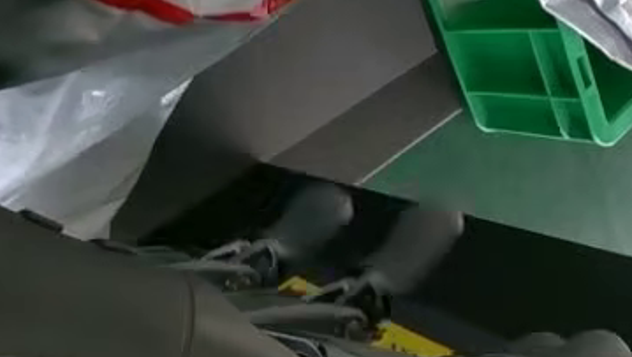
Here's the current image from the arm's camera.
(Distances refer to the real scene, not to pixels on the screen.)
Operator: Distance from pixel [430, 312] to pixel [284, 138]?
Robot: Approx. 21.5 cm
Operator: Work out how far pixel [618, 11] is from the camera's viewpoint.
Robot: Approx. 42.5 cm
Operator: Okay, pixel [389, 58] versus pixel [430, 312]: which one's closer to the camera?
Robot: Pixel [430, 312]
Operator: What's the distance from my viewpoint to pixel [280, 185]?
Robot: Approx. 40.3 cm
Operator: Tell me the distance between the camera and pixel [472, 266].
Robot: Approx. 27.3 cm
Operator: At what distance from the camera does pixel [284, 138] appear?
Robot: Approx. 45.8 cm
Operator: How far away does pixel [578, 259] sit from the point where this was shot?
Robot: Approx. 25.4 cm
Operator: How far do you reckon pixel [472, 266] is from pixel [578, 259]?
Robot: Approx. 3.9 cm
